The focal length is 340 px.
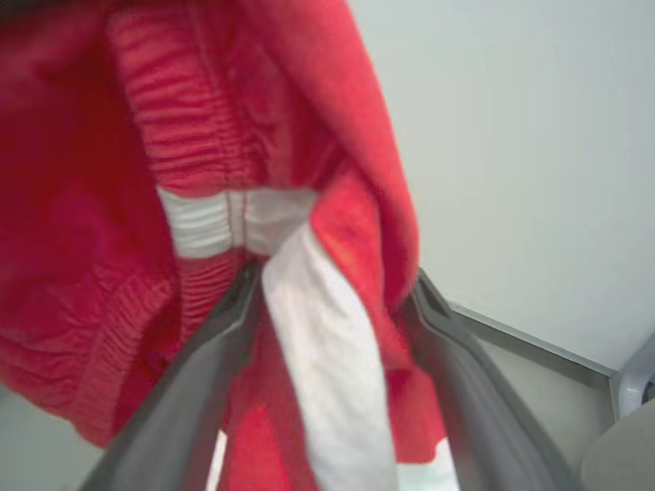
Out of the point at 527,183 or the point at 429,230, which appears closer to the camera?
the point at 527,183

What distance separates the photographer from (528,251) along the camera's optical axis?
607 mm

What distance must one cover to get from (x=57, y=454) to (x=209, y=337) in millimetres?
631

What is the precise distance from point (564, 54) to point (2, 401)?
103.7cm

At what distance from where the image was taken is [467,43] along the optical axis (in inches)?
20.06

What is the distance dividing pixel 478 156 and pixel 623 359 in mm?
458

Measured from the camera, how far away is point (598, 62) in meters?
0.450

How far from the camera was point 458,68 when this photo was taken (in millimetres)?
531

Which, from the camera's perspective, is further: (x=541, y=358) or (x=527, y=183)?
(x=541, y=358)

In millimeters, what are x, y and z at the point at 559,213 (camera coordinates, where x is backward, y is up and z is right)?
(-556, 54, 383)

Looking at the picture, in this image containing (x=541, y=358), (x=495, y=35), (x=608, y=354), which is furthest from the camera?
(x=541, y=358)

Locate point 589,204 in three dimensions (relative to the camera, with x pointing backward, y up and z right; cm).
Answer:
(-53.0, 6.4, 41.5)

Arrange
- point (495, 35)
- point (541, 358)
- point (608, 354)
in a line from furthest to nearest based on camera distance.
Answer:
point (541, 358)
point (608, 354)
point (495, 35)

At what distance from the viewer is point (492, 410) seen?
63 mm

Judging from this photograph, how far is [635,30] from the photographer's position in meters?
0.417

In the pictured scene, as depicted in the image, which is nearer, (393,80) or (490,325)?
(393,80)

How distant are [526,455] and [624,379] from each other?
2.543 feet

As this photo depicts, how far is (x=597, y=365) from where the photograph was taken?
63.7 centimetres

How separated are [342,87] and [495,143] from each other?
0.565 meters

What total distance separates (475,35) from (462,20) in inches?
1.15

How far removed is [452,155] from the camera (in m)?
0.595

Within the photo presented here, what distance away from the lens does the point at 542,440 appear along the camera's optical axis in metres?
0.058

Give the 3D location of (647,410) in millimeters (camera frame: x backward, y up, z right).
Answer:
(-378, -191, 369)
